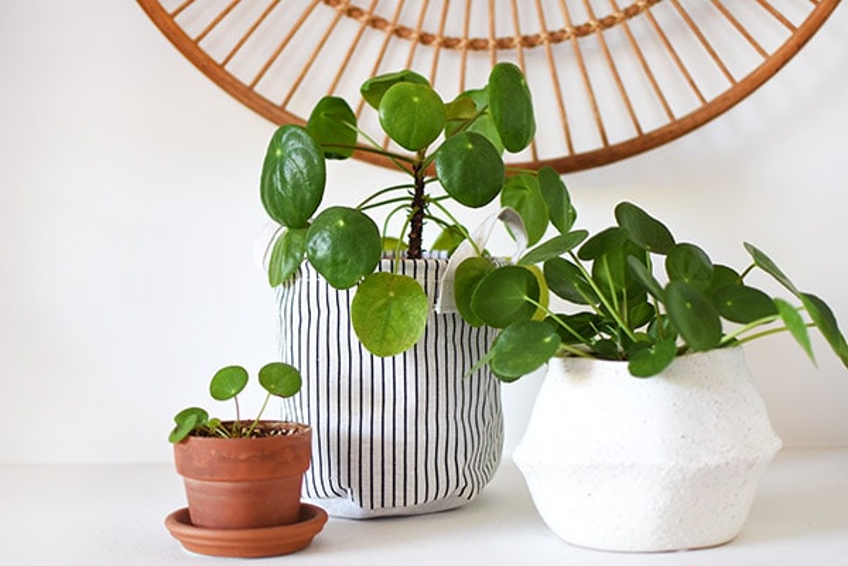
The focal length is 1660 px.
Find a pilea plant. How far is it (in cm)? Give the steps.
Pixel: (424, 195)
Opposite edges: (269, 278), (529, 102)
Span in pixels = √((529 - 269)² + (278 - 102)²) = 314 px
True span ≈ 20.0 cm
Distance = focal length · true span / span in pixels = 1660 · 20.0 / 314 = 105.7 cm
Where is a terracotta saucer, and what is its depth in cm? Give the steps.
Pixel: (248, 536)
Opposite edges: (175, 538), (320, 531)
Span in pixels = √((320 - 175)² + (538 - 531)²) = 145 px
True span ≈ 8.6 cm
Distance = focal length · true span / span in pixels = 1660 · 8.6 / 145 = 98.5 cm
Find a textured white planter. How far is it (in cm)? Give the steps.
Pixel: (646, 453)
Opposite edges: (519, 464), (779, 439)
Span in pixels = √((779 - 519)² + (464 - 439)²) = 261 px
True span ≈ 15.7 cm
Distance = focal length · true span / span in pixels = 1660 · 15.7 / 261 = 99.9 cm
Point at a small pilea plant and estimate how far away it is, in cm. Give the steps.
Pixel: (229, 391)
Opposite edges: (168, 439), (296, 368)
Span in pixels = √((296 - 168)² + (439 - 368)²) = 146 px
True span ≈ 9.2 cm
Distance = focal length · true span / span in pixels = 1660 · 9.2 / 146 = 104.6 cm
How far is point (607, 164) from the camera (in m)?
1.31
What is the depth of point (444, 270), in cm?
110.7
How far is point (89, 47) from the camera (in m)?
1.31
